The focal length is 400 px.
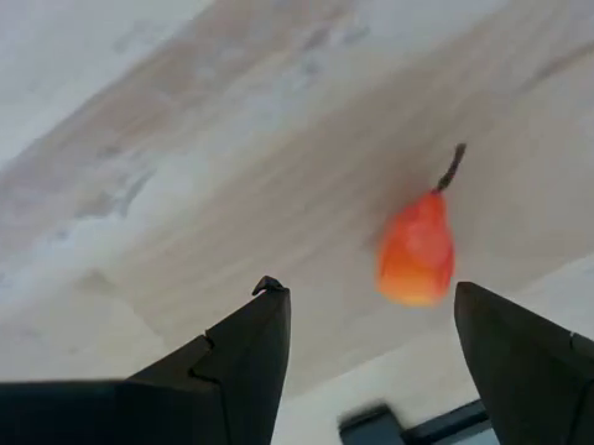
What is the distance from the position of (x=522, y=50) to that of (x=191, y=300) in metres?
0.147

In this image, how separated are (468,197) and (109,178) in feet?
0.415

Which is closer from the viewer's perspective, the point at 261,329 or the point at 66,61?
the point at 261,329

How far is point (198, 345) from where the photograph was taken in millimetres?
72

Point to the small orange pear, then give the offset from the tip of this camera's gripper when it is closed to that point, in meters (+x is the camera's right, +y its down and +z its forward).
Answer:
(416,252), offset (0.017, -0.011, 0.015)

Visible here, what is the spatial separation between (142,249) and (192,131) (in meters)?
0.050

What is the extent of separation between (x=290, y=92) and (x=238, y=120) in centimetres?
2.0

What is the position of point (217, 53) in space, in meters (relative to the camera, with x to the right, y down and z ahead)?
(-0.025, -0.053, 0.128)

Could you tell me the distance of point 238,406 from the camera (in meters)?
0.067

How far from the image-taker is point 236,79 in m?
0.130

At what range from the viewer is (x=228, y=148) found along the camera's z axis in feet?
0.456

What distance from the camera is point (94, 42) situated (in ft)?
0.431

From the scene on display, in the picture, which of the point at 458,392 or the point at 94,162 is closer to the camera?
the point at 94,162

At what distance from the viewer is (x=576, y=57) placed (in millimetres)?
116

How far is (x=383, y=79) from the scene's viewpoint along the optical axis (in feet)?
0.410

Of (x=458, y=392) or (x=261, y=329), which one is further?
(x=458, y=392)

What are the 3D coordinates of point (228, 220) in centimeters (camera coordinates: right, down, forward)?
(-2.5, -0.1, 14.9)

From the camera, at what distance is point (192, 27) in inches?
4.98
